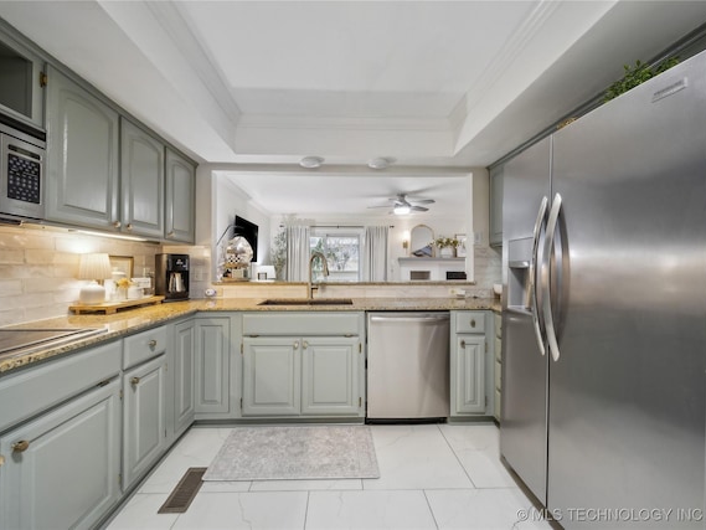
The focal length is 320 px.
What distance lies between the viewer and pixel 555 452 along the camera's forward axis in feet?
4.51

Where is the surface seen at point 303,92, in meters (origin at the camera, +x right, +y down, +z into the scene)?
(-0.36, -1.23, 2.27)

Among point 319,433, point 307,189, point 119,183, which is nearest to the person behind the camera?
point 119,183

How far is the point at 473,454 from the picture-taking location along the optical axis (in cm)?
205

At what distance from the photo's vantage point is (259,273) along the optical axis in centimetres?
386

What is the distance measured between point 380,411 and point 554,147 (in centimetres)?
200

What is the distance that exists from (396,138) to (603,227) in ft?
6.16

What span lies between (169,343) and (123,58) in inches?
59.6

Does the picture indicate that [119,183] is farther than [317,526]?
Yes

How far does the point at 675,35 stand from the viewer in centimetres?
134

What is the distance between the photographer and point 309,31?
5.48 ft

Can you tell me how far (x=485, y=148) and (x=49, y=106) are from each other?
267cm

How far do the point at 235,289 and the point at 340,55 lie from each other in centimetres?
207

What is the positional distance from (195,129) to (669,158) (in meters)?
2.39

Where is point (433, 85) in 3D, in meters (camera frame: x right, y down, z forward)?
(0.55, -1.23, 2.19)

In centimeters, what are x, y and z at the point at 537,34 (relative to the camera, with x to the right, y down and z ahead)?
(92, -115, 161)

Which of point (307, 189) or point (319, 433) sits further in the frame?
point (307, 189)

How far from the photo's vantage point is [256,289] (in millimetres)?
2929

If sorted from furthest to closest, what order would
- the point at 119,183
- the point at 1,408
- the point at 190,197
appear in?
the point at 190,197, the point at 119,183, the point at 1,408

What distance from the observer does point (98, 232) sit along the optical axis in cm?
180

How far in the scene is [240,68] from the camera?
6.53ft

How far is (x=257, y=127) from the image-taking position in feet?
8.52

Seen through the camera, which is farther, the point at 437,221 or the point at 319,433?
the point at 437,221
